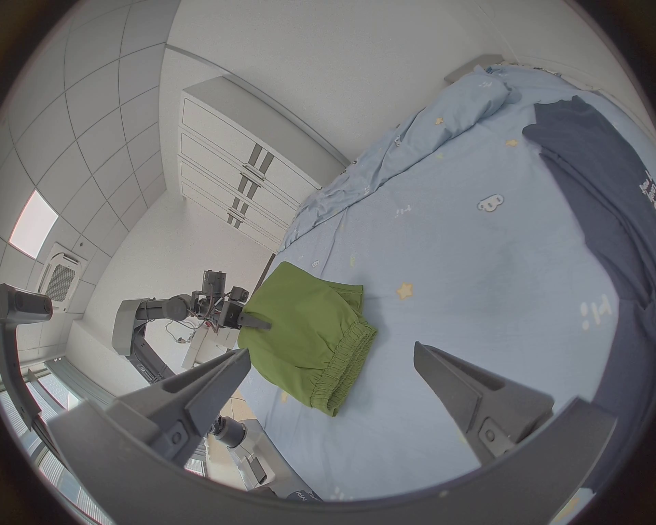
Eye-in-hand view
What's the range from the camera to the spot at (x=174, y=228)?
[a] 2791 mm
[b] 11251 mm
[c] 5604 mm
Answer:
a
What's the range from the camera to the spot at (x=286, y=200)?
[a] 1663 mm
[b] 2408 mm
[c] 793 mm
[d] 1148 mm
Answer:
a
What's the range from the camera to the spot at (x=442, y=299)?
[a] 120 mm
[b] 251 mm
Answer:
b
